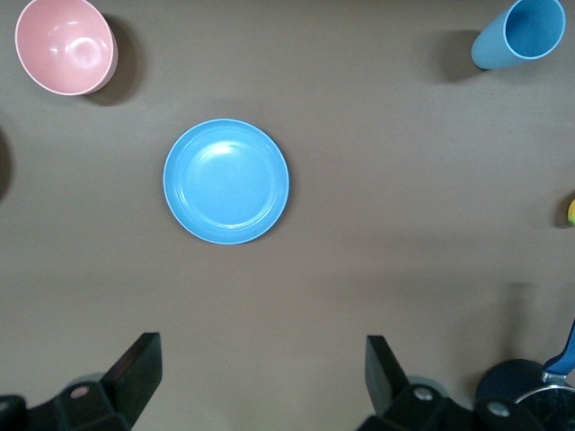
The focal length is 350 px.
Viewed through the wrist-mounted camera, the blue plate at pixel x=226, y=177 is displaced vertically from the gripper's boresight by 77 mm up.
